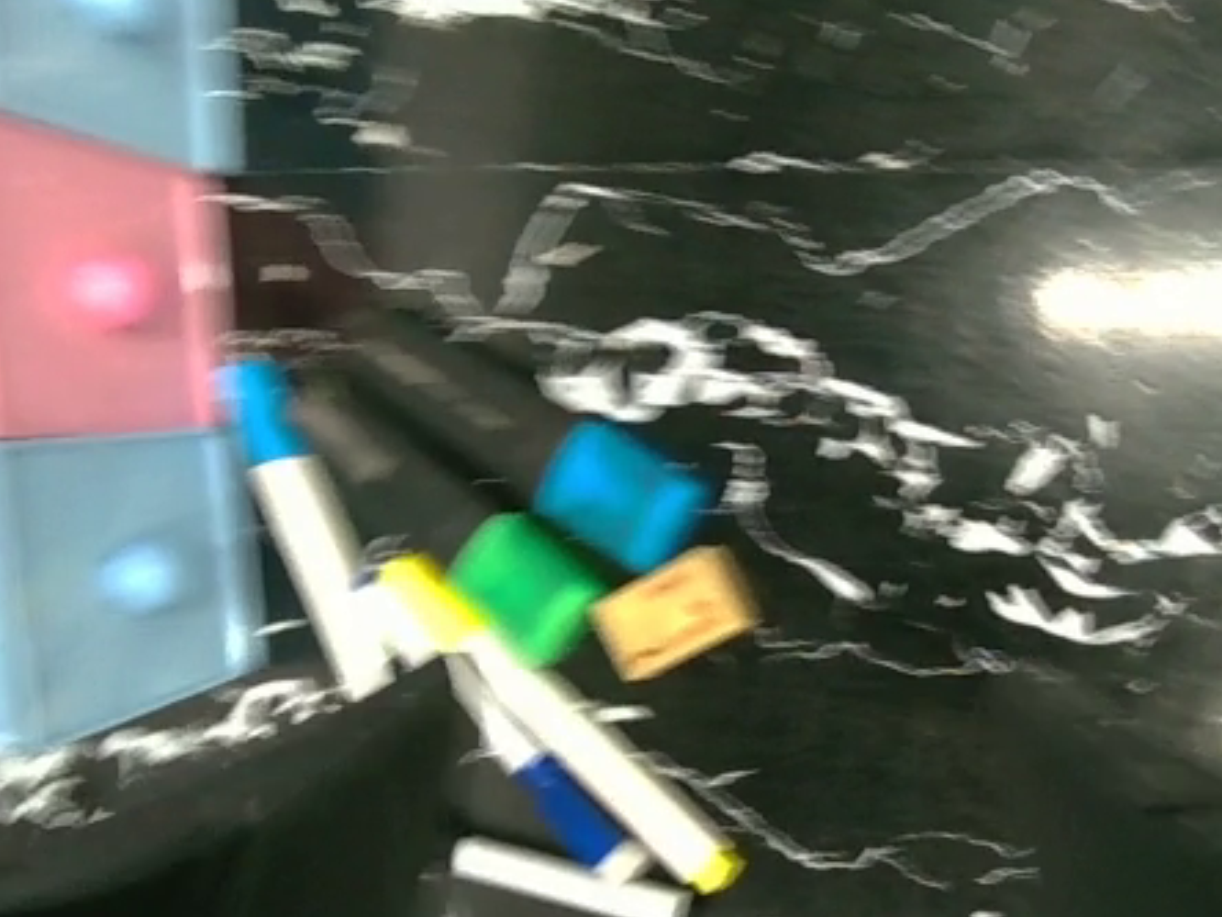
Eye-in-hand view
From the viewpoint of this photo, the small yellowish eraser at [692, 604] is 27 cm away.
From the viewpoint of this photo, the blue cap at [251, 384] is 30 cm away.
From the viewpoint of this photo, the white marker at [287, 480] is 30 cm away.
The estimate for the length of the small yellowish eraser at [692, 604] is 4 cm.
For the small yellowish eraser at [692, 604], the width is 2 cm.
